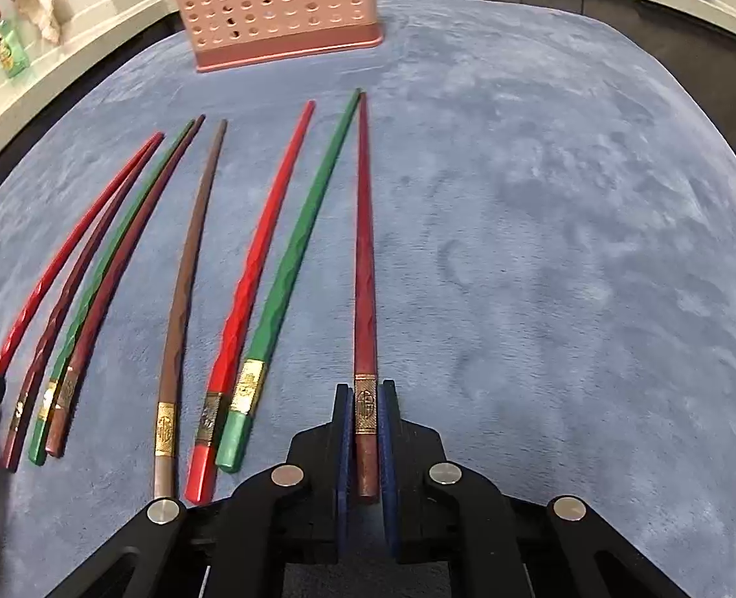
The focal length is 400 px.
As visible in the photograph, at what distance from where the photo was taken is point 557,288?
0.145 meters

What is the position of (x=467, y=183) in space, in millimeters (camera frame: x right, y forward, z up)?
(48, 184, 56)

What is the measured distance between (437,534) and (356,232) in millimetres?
133

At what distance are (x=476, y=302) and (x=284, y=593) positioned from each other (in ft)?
0.394

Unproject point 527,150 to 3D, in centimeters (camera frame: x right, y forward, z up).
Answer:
(8.7, 19.6, 8.1)

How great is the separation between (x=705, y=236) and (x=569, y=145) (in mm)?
94

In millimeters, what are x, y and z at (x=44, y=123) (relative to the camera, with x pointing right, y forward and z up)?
(-447, 380, 242)

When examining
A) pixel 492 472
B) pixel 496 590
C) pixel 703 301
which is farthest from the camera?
pixel 703 301

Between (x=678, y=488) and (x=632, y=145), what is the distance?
0.653 feet

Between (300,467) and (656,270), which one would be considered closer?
(300,467)

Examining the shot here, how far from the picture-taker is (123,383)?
0.457 feet

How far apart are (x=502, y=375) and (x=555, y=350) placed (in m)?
0.023

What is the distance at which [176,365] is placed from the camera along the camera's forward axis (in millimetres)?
139

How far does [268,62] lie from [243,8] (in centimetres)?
6.0

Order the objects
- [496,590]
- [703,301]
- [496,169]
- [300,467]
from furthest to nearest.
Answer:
[496,169]
[703,301]
[300,467]
[496,590]

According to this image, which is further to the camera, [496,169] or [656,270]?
[496,169]

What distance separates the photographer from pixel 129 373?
141mm

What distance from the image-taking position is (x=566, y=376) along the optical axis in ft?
0.410

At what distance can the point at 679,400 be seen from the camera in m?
0.112

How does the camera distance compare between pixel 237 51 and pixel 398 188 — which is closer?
pixel 398 188

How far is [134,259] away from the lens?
0.179 meters

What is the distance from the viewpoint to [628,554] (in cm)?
4.7

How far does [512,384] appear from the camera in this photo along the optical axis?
4.97 inches
